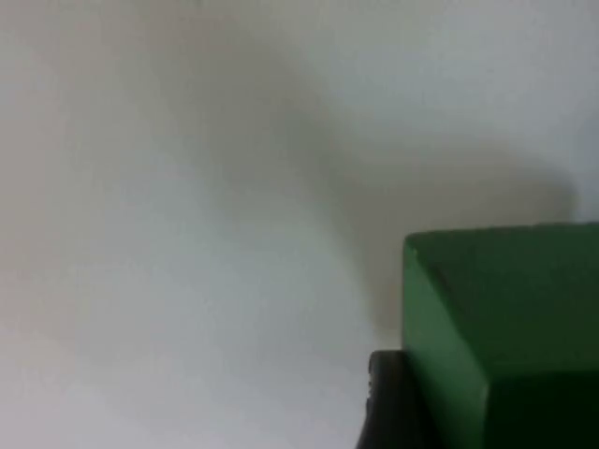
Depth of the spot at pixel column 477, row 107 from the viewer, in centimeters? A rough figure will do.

It's about 12 centimeters away.

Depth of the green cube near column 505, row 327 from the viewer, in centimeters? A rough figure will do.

It's about 8 centimeters away.

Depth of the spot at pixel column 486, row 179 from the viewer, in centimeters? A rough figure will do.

It's about 12 centimeters away.

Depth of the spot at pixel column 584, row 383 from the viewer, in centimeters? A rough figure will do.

It's about 7 centimeters away.

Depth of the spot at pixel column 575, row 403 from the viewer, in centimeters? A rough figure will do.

It's about 8 centimeters away.

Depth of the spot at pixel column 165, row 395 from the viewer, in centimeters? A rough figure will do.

It's about 14 centimeters away.

